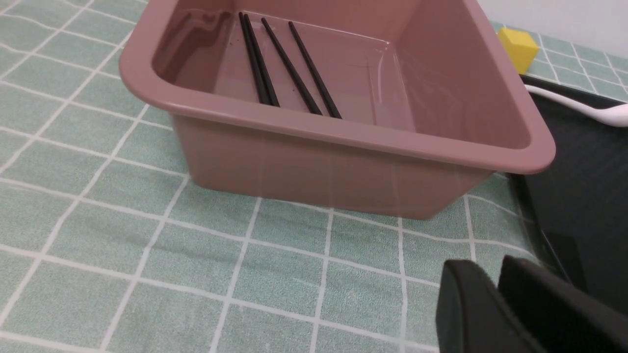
estimated depth of the container at pixel x=343, y=132 (cm): 20.7
proximity winner the surface at x=610, y=74 vs the surface at x=53, y=64: surface at x=53, y=64
distance between the container at pixel x=343, y=132 and the surface at x=337, y=169 (cm): 4.3
depth reading for the surface at x=395, y=149 (cm): 21.2
depth at the surface at x=330, y=26 (cm): 46.0
camera proximity the surface at x=597, y=200 vs the surface at x=337, y=169: surface at x=337, y=169
Euclidean the surface at x=53, y=64–the surface at x=610, y=74 (cm): 61.9
